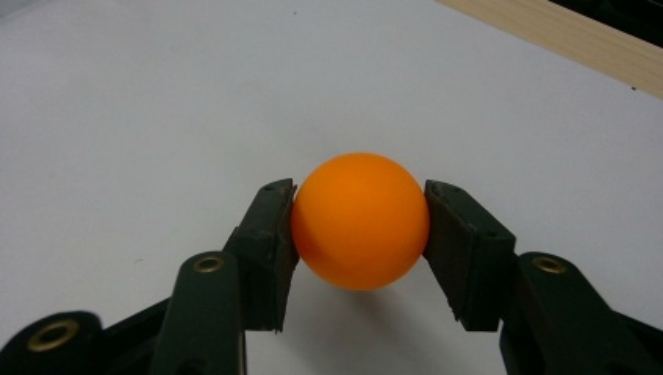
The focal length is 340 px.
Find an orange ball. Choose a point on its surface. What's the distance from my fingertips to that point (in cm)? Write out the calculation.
Where the fingertips would meet: at (357, 206), depth ≈ 11.2 cm
Orange ball: at (360, 208), depth ≈ 7.5 cm
Forward = object depth − fingertip depth = 7.5 − 11.2 = -3.7 cm
Right of the fingertips ≈ -0.2 cm
Down from the fingertips ≈ -0.2 cm
Total distance = √(forward² + right² + down²) = √((-3.7)² + (-0.2)² + (-0.2)²) = 3.7 cm
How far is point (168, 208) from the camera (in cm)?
15.2
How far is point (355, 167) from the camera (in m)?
0.078
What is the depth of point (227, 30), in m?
0.211
